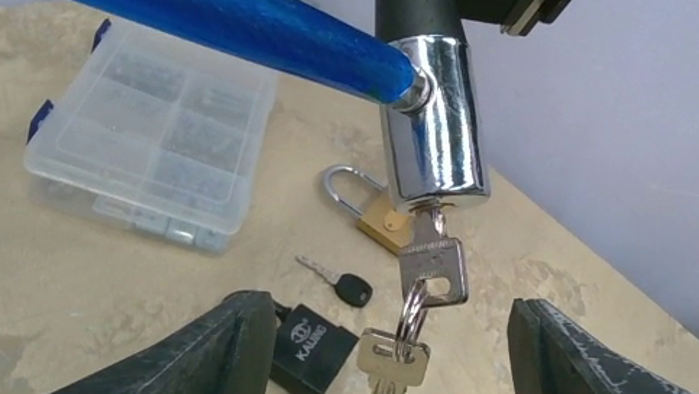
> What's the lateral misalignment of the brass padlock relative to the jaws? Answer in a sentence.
The TCP must translate sideways to align with the brass padlock, by 2.7 centimeters to the left.
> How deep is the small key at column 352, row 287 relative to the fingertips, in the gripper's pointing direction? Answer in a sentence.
Along where the gripper points, the separation between its tips and the small key at column 352, row 287 is 19.1 centimeters.
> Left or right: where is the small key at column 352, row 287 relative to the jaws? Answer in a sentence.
From the hand's current position, the small key at column 352, row 287 is to the left.
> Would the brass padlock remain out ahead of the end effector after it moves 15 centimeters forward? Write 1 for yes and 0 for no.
1
